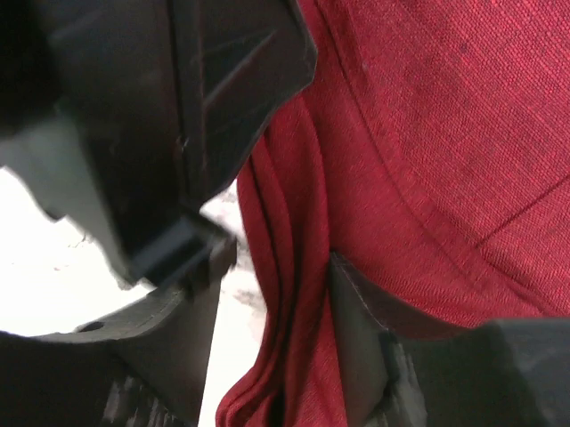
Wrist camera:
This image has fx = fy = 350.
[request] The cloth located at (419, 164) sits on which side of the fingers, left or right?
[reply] Right, judging by the image.
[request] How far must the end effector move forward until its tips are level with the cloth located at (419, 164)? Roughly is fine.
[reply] The cloth located at (419, 164) is 2 centimetres ahead.
